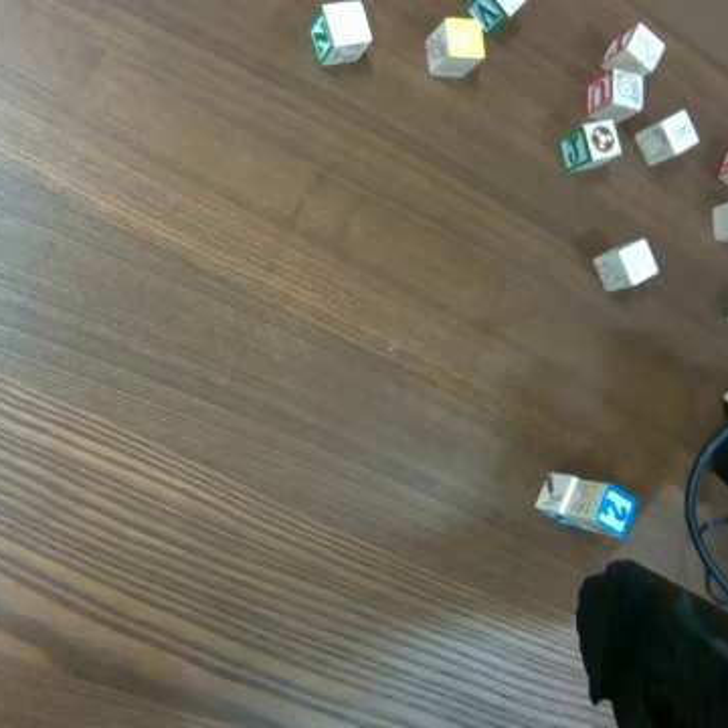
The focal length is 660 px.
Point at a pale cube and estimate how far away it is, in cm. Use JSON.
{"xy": [340, 31], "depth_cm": 45.3}
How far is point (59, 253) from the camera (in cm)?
41.6
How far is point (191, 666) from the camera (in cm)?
41.9
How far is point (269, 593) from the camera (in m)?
0.437
